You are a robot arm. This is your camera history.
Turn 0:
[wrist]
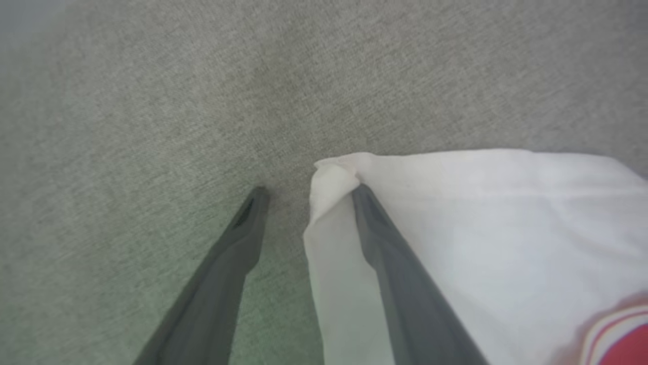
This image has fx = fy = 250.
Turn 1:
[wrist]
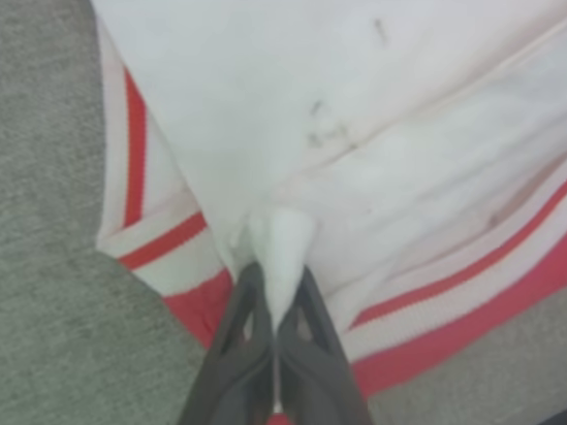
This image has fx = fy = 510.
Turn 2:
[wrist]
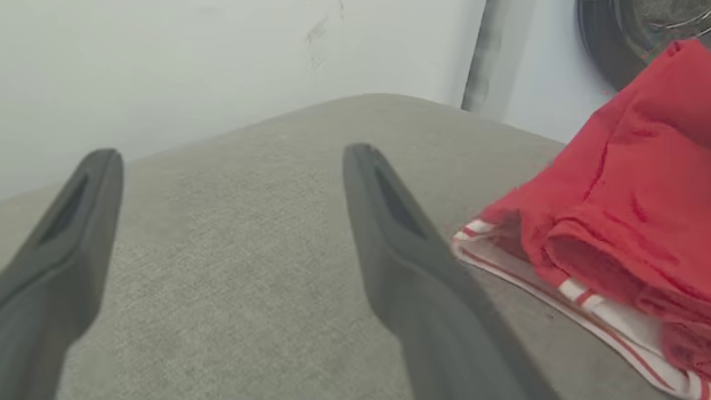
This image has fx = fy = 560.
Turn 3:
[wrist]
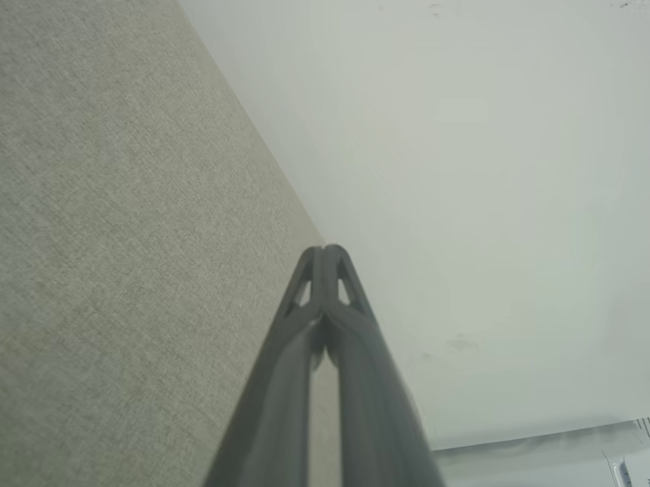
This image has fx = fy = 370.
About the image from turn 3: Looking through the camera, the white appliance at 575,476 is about 103.6 centimeters away.
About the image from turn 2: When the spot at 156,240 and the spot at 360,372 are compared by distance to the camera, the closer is the spot at 360,372.
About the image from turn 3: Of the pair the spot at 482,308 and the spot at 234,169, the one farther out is the spot at 482,308.
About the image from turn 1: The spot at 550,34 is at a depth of 11.0 centimeters.
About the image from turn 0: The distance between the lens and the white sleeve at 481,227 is 9.4 centimeters.
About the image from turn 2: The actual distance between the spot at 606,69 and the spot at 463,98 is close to 26.7 centimeters.
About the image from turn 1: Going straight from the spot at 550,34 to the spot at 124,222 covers 10.0 centimeters.
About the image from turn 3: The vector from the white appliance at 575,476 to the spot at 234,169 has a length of 131.7 centimeters.
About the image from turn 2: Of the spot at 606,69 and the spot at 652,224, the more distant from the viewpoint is the spot at 606,69.
